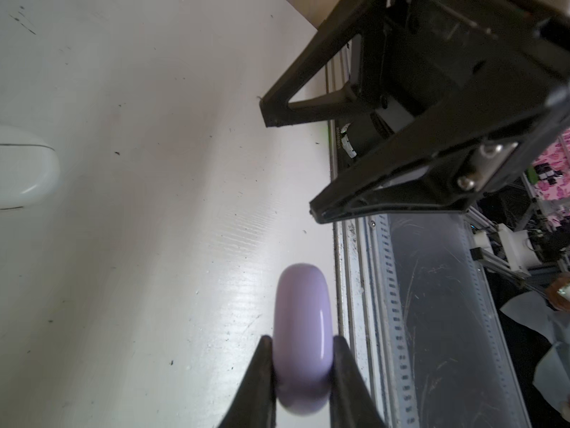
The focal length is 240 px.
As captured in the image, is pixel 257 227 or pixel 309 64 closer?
pixel 309 64

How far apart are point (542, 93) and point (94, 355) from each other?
0.790 feet

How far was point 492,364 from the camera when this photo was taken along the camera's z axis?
0.467m

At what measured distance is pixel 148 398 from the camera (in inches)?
6.47

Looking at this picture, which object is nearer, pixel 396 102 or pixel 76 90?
pixel 396 102

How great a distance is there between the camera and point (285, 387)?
73 mm

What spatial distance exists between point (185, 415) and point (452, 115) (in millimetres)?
224

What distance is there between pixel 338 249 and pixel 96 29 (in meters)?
0.322

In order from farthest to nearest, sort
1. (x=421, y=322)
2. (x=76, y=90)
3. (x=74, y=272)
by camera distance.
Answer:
(x=421, y=322)
(x=76, y=90)
(x=74, y=272)

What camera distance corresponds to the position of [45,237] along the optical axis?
16.3 centimetres

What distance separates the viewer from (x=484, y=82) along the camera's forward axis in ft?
0.232

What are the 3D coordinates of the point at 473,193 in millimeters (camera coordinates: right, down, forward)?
(84, -8, 99)

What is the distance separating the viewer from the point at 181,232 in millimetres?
209

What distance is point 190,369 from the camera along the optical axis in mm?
182

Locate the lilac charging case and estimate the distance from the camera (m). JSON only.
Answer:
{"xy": [303, 325], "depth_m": 0.078}

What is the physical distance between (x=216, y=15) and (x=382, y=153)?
1.153 ft

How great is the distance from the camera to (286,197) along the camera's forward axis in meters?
0.291

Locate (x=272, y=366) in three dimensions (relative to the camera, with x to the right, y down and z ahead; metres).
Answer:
(-0.004, 0.046, 0.077)
